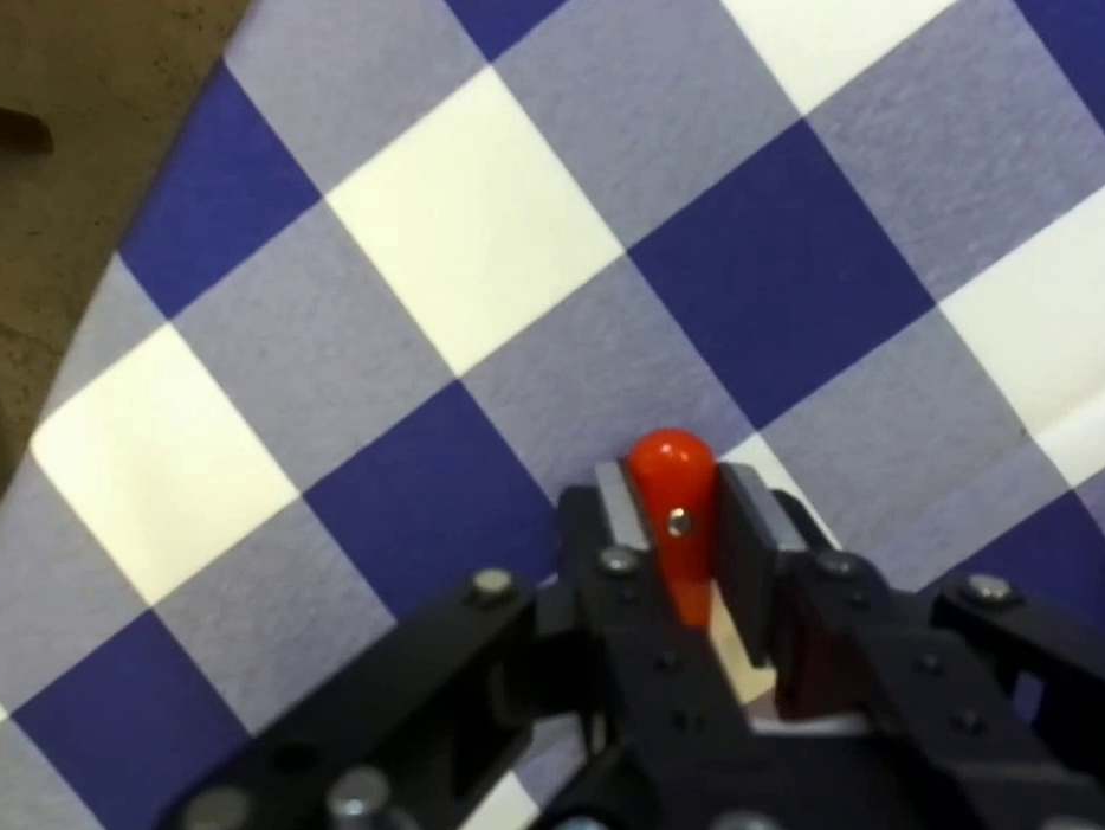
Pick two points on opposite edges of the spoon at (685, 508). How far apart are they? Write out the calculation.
Actual span ≈ 3.1 cm
Opposite edges: (660, 428), (710, 585)
Span in pixels = √((710 - 660)² + (585 - 428)²) = 165 px
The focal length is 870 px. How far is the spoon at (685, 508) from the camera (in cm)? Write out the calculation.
Distance from the camera = focal length · actual span / span in pixels = 870 · 3.1 / 165 = 16.3 cm
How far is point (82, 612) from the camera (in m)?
0.18
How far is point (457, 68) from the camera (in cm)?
16.3
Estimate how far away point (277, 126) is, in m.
0.17
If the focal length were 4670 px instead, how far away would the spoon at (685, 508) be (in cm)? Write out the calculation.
Distance from the camera = focal length · actual span / span in pixels = 4670 · 3.1 / 165 = 87.7 cm
